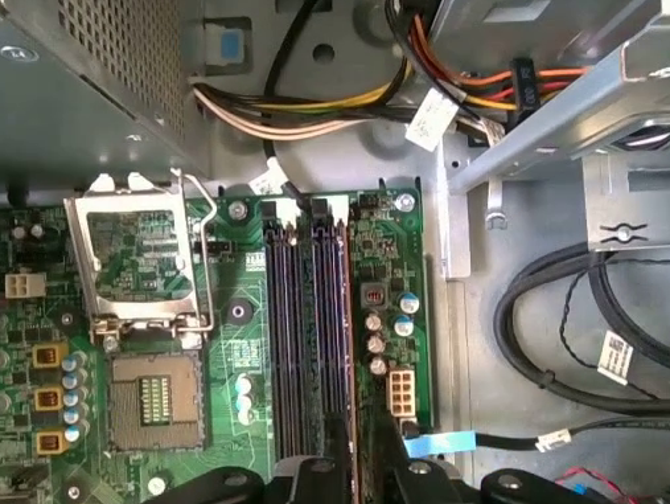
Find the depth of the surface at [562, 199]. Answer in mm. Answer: approx. 240 mm
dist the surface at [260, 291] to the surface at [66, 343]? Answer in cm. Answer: approx. 8.6 cm
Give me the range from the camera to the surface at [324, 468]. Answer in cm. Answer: approx. 11.0 cm
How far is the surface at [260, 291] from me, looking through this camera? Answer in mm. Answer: approx. 223 mm
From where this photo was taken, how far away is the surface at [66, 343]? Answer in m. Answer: approx. 0.219 m
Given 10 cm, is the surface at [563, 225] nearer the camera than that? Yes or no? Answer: no
